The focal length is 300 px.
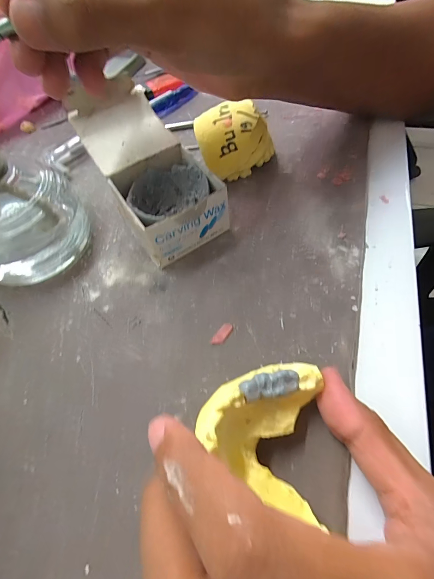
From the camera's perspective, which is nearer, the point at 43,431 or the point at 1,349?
the point at 43,431

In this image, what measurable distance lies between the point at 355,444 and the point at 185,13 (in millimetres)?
183

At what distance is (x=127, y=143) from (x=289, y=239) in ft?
0.393

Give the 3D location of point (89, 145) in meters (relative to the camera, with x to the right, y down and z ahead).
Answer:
(-0.080, -0.090, 0.190)

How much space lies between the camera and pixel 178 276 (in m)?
0.185

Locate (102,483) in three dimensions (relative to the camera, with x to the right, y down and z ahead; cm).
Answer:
(-4.9, 8.3, 13.0)

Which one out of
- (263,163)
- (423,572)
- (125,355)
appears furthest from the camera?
(263,163)

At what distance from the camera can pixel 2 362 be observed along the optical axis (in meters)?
0.162

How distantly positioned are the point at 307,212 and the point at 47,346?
17.8 centimetres

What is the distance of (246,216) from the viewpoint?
205mm

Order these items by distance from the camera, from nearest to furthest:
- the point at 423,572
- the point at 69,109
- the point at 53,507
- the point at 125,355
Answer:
the point at 423,572
the point at 53,507
the point at 125,355
the point at 69,109

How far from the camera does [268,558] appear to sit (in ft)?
0.198

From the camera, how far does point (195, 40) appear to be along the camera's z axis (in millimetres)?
128

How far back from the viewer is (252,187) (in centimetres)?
22.1

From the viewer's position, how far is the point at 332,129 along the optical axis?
9.88 inches

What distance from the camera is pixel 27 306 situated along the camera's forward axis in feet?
0.594

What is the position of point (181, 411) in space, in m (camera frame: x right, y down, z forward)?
(-0.017, 0.058, 0.143)

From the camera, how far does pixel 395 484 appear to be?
0.106m

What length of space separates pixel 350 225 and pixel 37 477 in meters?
0.214

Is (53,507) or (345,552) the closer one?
(345,552)

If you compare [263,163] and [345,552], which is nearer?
[345,552]

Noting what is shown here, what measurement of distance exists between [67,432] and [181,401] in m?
0.054

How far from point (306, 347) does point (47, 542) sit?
13.8 cm
